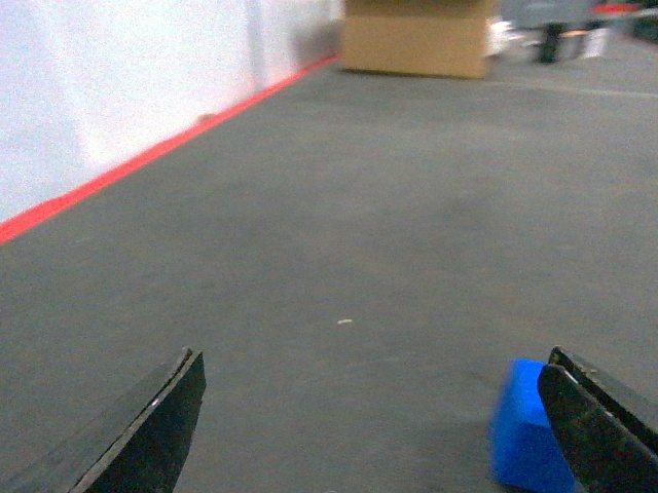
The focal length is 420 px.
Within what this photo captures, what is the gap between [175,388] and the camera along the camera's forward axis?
0.085 metres

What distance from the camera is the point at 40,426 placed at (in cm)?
29.9

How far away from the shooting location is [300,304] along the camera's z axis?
406 mm

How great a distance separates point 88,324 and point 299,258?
8.55 inches

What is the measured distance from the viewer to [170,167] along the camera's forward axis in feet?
2.305

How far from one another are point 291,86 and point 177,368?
1.236 meters

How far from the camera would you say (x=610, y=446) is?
7.8 cm

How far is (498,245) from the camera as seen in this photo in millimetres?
493

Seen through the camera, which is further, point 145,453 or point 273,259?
point 273,259

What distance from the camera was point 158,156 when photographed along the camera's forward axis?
74.4 cm

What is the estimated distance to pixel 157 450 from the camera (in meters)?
0.079

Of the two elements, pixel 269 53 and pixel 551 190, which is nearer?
pixel 551 190

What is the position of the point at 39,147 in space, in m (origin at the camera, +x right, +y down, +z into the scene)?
(-0.437, -0.166, 0.603)

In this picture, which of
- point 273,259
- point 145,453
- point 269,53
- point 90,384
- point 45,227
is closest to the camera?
point 145,453

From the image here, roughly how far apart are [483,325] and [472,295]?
42mm

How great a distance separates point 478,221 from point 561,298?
162 millimetres

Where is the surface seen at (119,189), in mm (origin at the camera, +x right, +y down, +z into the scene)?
(-335, -108, 633)
